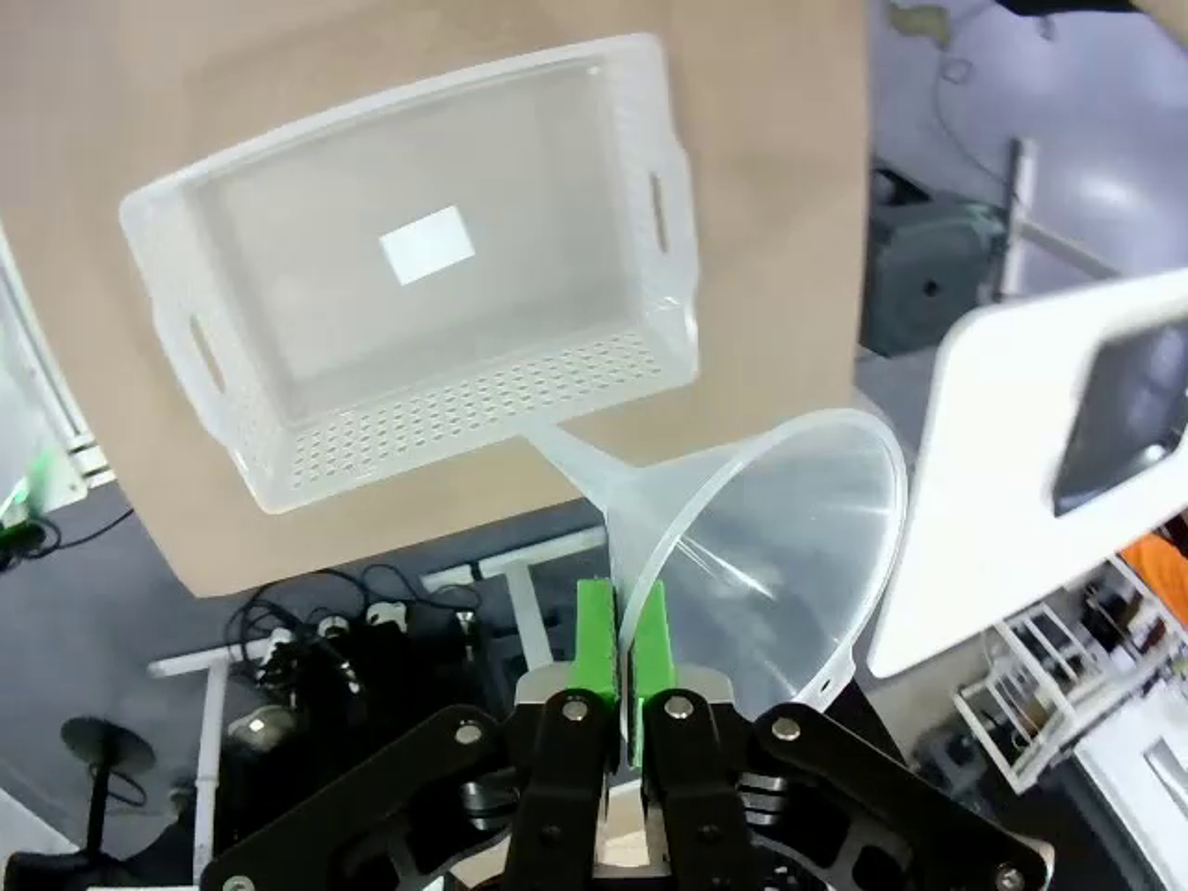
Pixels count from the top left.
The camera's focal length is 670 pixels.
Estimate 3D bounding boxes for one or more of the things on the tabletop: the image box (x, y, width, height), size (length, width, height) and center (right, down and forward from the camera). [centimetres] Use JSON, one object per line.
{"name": "white plastic basket", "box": [121, 35, 577, 477], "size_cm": [30.0, 21.0, 7.0], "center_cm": [-9.8, -10.3, 37.2]}

